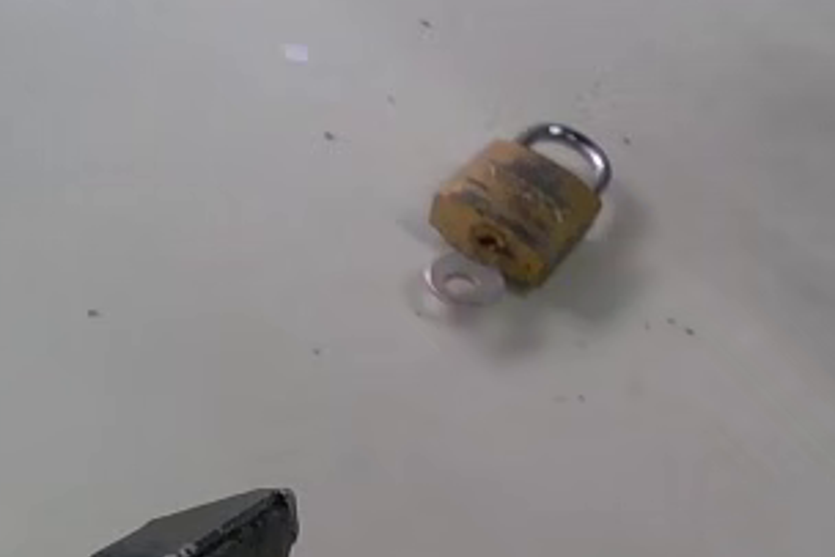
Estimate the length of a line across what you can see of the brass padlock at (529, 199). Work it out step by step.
Actual size ≈ 2.5 cm
Edge pixels: (478, 155), (578, 242)
Apparent size = √((578 - 478)² + (242 - 155)²) = 133 px
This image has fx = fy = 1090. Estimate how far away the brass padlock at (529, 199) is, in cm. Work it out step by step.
Distance = focal length · actual size / apparent size = 1090 · 2.5 / 133 = 20.5 cm
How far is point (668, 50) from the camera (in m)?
0.270
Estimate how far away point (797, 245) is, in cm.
23.5
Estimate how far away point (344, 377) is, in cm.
17.8
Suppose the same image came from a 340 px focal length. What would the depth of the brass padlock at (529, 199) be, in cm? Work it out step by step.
Distance = focal length · actual size / apparent size = 340 · 2.5 / 133 = 6.4 cm
